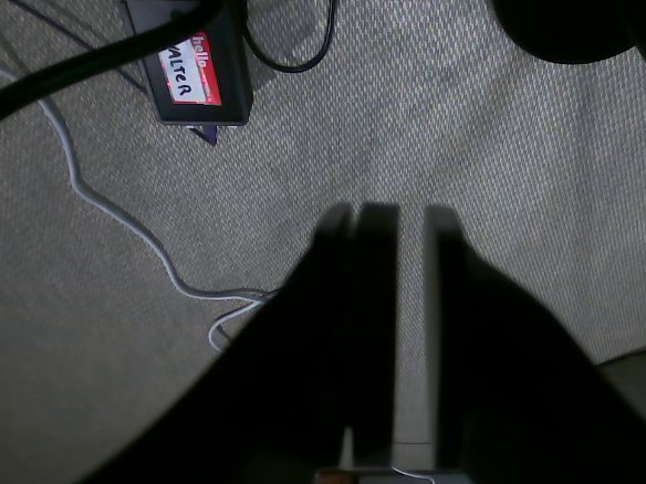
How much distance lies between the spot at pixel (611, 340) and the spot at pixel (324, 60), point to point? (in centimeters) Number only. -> 66.9
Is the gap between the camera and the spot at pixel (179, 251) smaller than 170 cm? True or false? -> True.
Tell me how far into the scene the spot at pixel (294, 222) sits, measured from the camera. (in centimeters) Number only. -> 84.3
